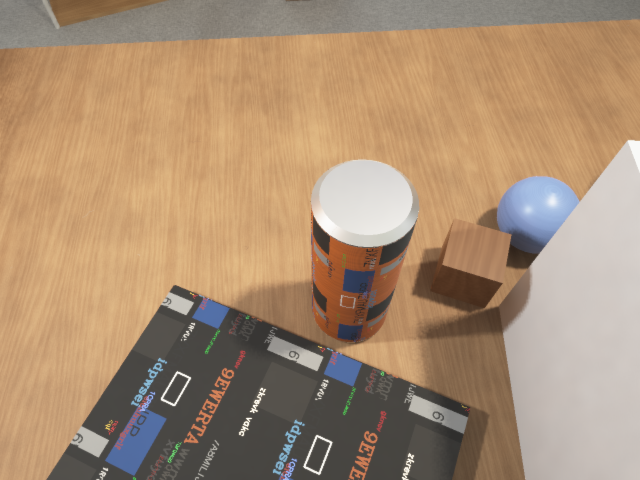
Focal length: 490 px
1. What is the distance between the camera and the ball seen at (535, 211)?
33.3 centimeters
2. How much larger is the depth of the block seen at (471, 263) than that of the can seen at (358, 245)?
9.9 centimeters
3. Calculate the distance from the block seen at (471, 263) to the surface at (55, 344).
28.7 centimeters
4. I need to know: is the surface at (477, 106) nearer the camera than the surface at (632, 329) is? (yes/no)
no
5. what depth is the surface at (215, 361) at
31.0 centimeters
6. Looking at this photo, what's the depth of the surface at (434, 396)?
30.0 centimeters
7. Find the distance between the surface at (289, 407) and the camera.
29.6 centimeters
